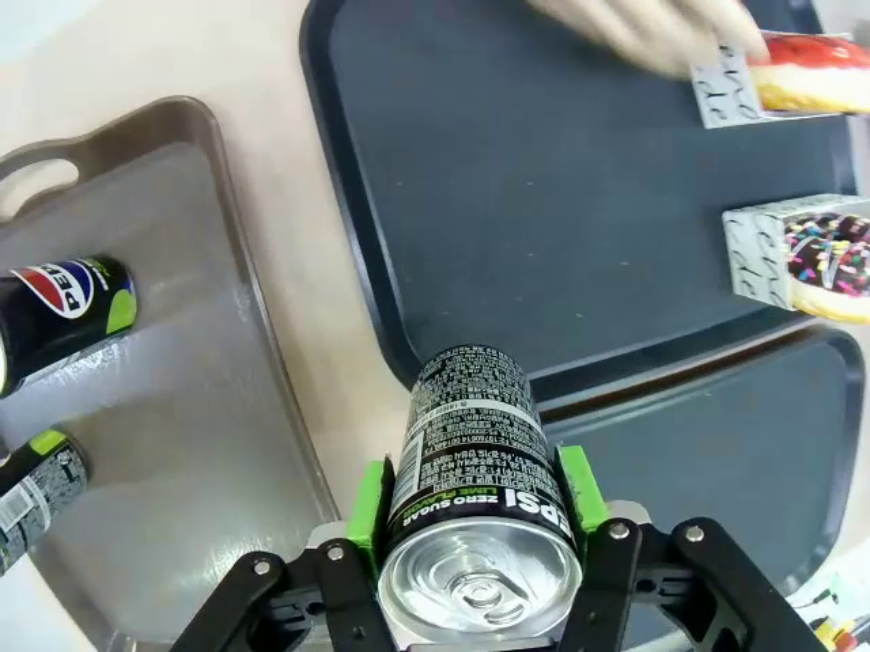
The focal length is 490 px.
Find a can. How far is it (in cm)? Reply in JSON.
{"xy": [475, 474], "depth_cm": 11.0}
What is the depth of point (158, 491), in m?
0.28
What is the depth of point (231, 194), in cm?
23.4
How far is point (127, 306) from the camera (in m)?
0.23
